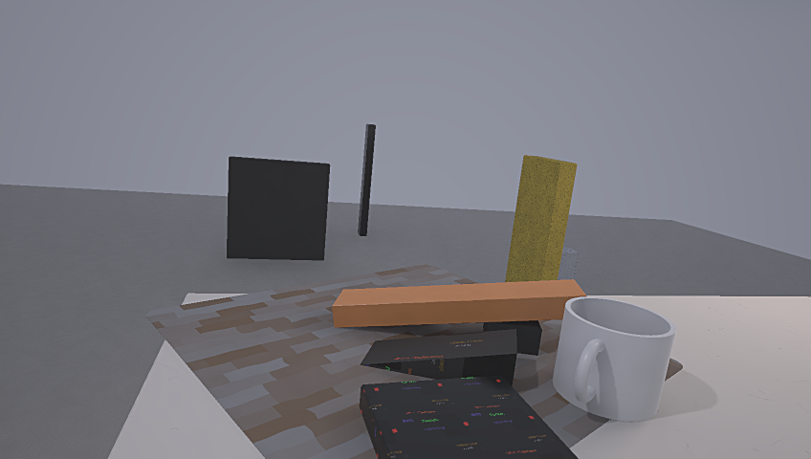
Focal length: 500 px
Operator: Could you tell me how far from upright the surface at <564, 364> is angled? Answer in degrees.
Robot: 0
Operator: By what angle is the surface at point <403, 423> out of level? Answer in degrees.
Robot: 0
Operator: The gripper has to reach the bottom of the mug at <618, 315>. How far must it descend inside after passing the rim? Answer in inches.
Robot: 3
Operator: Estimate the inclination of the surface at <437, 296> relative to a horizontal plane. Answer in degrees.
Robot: 10
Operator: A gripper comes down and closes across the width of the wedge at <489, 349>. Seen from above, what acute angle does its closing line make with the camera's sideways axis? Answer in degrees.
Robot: 80
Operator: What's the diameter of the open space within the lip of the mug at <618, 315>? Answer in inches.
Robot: 3
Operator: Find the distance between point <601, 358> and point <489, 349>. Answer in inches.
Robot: 4
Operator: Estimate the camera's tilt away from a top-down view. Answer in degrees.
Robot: 78
